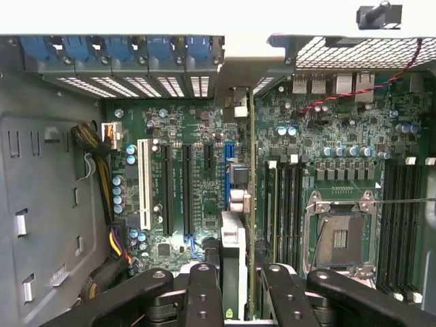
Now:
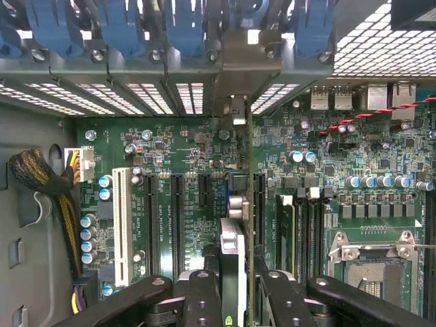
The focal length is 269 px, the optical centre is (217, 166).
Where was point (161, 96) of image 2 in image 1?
[178, 84]
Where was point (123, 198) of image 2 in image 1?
[146, 162]
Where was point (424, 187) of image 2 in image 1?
[382, 156]
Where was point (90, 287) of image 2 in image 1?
[121, 230]
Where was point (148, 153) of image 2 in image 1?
[164, 128]
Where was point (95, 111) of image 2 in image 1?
[125, 94]
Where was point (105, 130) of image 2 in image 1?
[130, 109]
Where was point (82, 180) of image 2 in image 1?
[115, 147]
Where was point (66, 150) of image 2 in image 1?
[103, 124]
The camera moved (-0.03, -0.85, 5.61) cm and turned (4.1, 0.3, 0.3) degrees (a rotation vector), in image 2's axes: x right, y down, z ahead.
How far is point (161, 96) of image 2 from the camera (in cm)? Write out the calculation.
Same point in image 1: (178, 84)
Lens distortion: small
Corrected for the turn = (178, 84) rotated by (-4.1, -0.3, -0.3) degrees = (177, 105)
Shift in x = 177 − 161 = 16 px
Pixels from centre = 177 − 217 = -40 px
Depth = (focal length × move right − pixels from centre × move ahead) / shift = (269 × (-0.03) − (-40) × 5.61) / 16 = (-8.07 − (-224.4)) / 16 = 216.33 / 16 = 13.5 cm
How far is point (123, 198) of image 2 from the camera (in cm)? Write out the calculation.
Same point in image 1: (146, 162)
Lens distortion: small
Corrected for the turn = (146, 162) rotated by (-4.1, -0.3, -0.3) degrees = (144, 182)
Shift in x = 144 − 123 = 21 px
Pixels from centre = 144 − 217 = -73 px
Depth = (focal length × move right − pixels from centre × move ahead) / shift = (269 × (-0.03) − (-73) × 5.61) / 21 = (-8.07 − (-409.53)) / 21 = 401.46 / 21 = 19.1 cm
